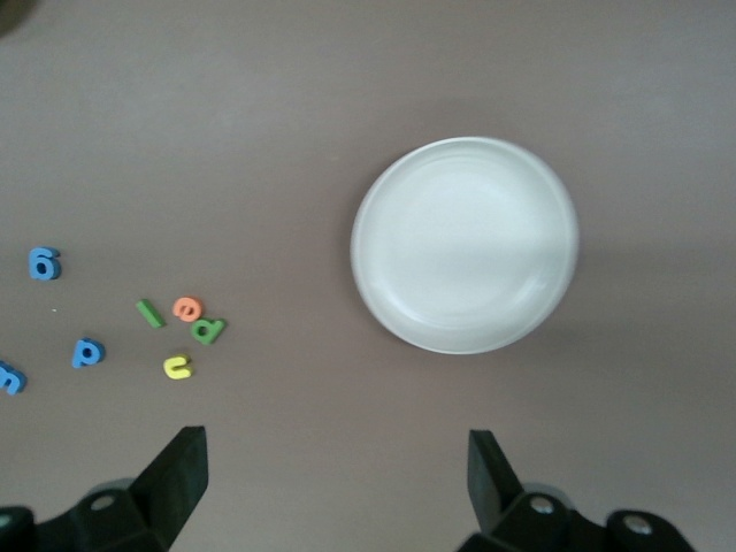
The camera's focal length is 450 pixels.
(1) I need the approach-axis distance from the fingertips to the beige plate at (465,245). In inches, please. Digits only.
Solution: 10.4
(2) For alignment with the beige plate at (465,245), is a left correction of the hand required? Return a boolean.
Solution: False
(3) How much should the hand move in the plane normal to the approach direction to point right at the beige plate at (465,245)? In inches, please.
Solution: right 4.0, up 2.4
